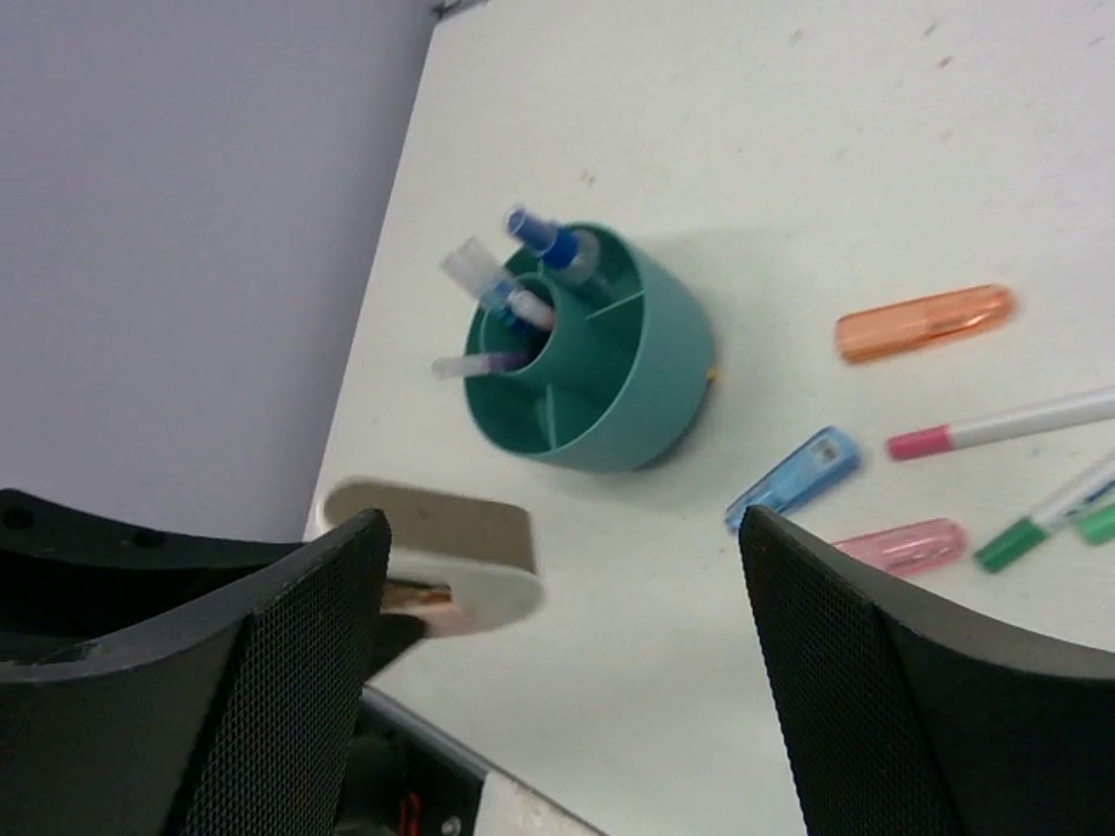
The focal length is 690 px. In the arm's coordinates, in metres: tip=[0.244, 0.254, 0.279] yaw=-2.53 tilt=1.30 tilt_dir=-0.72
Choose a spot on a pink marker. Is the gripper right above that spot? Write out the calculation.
Pink marker: at (1086, 408)
Spot straight below the gripper: (913, 599)
Error right in the image: about 0.088 m
Error up in the image: about 0.079 m
Image right, in the arm's axes = (cos(yaw), sin(yaw)) = (cos(-2.53), sin(-2.53)) = (-0.819, -0.574)
Image up, in the arm's axes = (-sin(yaw), cos(yaw)) = (0.574, -0.819)
Move = error right * image right + error up * image up = 0.088 * (-0.819, -0.574) + 0.079 * (0.574, -0.819) = (-0.027, -0.115) m
Target = tip + move = (0.244, 0.254) + (-0.027, -0.115) = (0.217, 0.139) m
Distance to move = sqrt((-0.027)^2 + (-0.115)^2) = 0.118 m
Lined up (within 0.02 m)? 0.118 >= 0.02, so no
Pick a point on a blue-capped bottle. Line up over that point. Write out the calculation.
Blue-capped bottle: at (567, 251)
Spot straight below the gripper: (913, 599)
Error right in the image: about -0.116 m
Error up in the image: about 0.184 m
Image right, in the arm's axes = (cos(yaw), sin(yaw)) = (cos(-2.53), sin(-2.53)) = (-0.819, -0.574)
Image up, in the arm's axes = (-sin(yaw), cos(yaw)) = (0.574, -0.819)
Move = error right * image right + error up * image up = -0.116 * (-0.819, -0.574) + 0.184 * (0.574, -0.819) = (0.201, -0.084) m
Target = tip + move = (0.244, 0.254) + (0.201, -0.084) = (0.445, 0.170) m
Distance to move = sqrt(0.201^2 + (-0.084)^2) = 0.218 m
Already lined up (within 0.02 m)? 0.218 >= 0.02, so no
